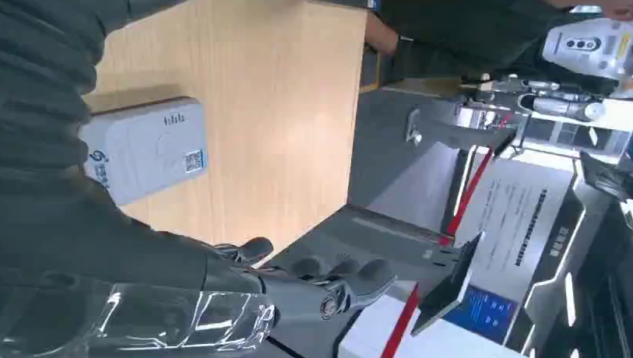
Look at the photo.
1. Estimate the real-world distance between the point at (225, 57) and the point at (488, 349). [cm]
392.7cm
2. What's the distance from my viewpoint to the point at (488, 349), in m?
3.339m.
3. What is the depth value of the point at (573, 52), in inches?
Close to 64.7in.
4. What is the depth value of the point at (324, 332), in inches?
Estimated at 120.3in.
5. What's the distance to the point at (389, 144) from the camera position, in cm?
It's about 337.5cm away.
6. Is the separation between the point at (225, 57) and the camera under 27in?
yes
